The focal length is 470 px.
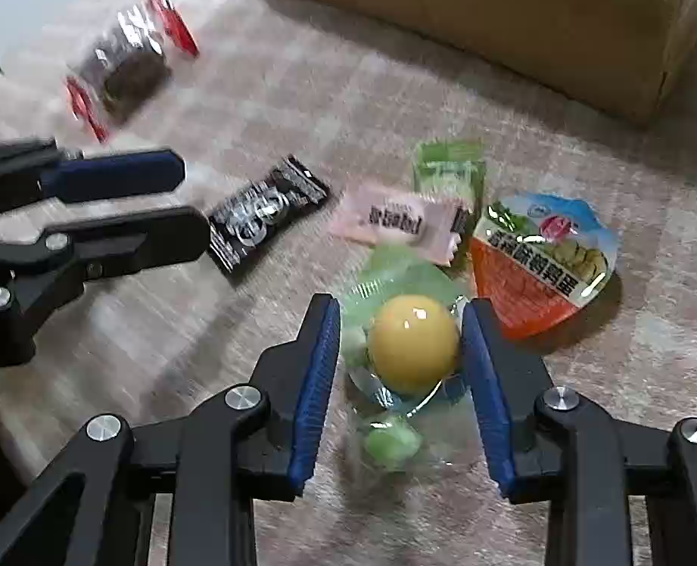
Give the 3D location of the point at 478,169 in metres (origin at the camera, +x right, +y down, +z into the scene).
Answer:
(0.045, -0.039, 0.155)

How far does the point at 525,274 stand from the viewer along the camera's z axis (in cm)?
12.2

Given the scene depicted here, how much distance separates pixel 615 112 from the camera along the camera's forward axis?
0.464 feet

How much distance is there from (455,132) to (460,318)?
0.08 m

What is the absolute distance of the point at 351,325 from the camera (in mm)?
135

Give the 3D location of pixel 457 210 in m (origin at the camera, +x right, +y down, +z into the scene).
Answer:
(0.035, -0.023, 0.146)

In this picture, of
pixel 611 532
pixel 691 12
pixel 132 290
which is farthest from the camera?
pixel 132 290

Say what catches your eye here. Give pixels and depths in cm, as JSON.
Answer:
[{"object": "pink wrapper", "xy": [402, 221], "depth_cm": 15.5}, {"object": "black candy packet", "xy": [266, 213], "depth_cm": 16.6}, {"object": "orange-blue packet", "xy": [546, 266], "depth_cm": 11.9}, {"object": "green sachet", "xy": [447, 168], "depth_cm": 15.7}, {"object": "yellow ball", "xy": [413, 346], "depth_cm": 11.5}]

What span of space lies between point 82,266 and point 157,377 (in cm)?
6.2

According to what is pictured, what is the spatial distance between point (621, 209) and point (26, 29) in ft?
1.97

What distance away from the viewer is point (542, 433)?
73 millimetres

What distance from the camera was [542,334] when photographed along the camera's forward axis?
0.420 feet

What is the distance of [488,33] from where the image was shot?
15.3 cm

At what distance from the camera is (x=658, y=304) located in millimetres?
118

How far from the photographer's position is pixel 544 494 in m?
0.07

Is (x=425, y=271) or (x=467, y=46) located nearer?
(x=425, y=271)

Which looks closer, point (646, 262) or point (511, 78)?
point (646, 262)

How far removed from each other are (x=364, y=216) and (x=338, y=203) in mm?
13
